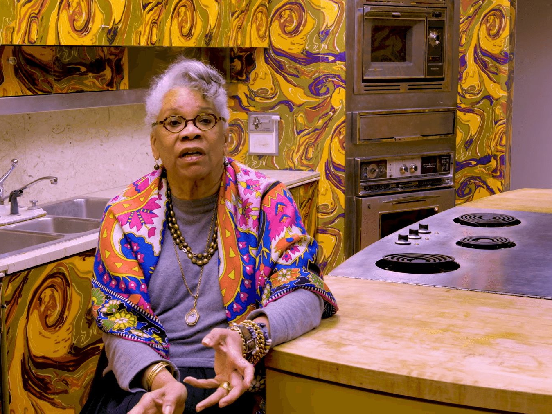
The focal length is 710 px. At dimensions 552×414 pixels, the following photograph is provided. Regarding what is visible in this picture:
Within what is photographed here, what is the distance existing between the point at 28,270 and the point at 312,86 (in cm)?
210

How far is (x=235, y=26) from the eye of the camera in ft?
11.5

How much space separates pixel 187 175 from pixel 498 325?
75 centimetres

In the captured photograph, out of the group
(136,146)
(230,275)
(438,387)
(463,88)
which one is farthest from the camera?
(463,88)

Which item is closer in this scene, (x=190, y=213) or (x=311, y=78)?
(x=190, y=213)

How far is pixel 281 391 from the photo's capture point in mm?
1362

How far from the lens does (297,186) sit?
11.8ft

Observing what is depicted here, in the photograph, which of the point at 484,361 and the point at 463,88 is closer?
the point at 484,361

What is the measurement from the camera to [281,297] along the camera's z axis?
1.46m

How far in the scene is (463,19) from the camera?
4134 mm

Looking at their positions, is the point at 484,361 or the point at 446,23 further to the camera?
the point at 446,23

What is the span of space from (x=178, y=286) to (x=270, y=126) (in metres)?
2.42

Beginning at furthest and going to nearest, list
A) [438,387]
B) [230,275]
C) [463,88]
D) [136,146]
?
[463,88] > [136,146] > [230,275] > [438,387]

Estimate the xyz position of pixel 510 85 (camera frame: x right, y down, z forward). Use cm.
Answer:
(140, -72, 425)

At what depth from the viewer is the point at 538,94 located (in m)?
5.34

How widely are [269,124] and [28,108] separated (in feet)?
5.04

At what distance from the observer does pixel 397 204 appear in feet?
12.9

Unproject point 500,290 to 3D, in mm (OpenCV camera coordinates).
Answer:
(525, 195, 1669)

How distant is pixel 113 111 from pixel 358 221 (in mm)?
1423

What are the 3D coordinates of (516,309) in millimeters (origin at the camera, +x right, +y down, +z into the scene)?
(517, 220, 1536)

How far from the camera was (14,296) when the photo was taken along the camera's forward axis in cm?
206

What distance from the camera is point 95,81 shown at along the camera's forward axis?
3.03 m

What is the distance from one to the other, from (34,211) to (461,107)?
102 inches
